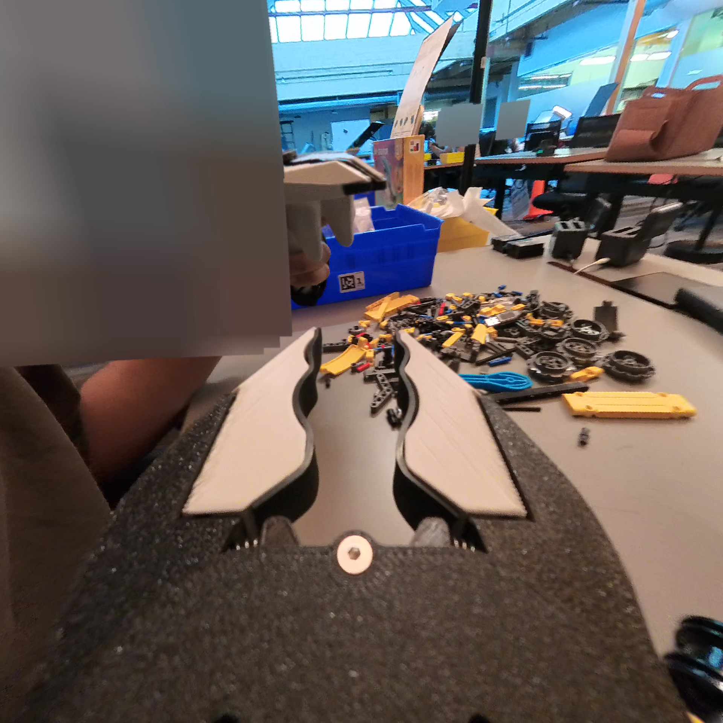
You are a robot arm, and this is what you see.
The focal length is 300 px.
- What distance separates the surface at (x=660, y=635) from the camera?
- That's 14.4 centimetres.
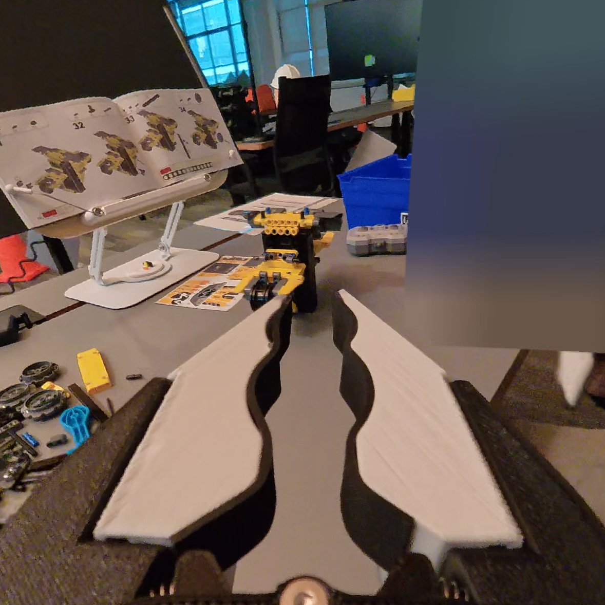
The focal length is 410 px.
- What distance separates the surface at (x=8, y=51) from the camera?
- That's 52.9 centimetres.
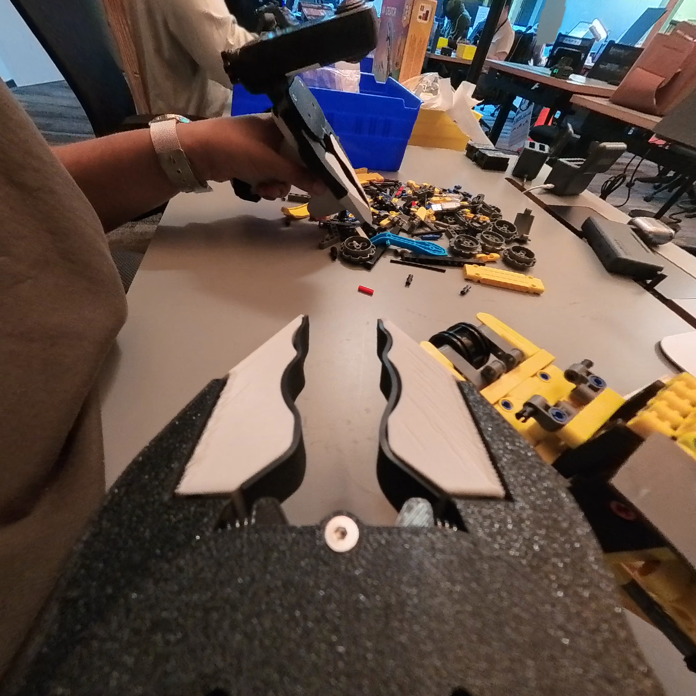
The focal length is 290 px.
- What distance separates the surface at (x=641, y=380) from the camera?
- That's 26.3 centimetres.
